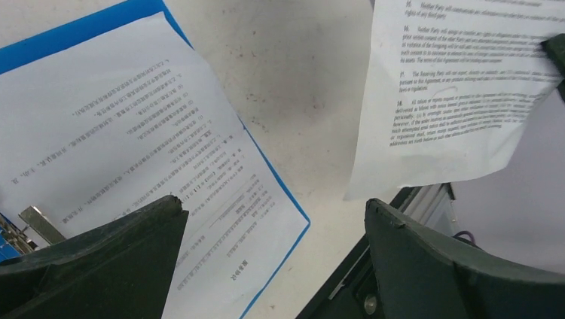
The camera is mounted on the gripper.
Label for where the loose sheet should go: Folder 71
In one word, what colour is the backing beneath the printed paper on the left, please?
Blue
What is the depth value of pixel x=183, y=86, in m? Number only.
0.336
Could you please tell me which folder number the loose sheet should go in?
The loose sheet should go in folder 71.
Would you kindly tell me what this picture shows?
The picture shows printed pages on a blue backing and another printed sheet at the upper right, seen past two dark gripper fingers.
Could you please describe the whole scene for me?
Printed white paper lies on a blue backing on a pale, speckled surface, with a metal clip at the lower left. Another printed sheet is held up at the upper right, and two dark gripper fingers reach in from the bottom.
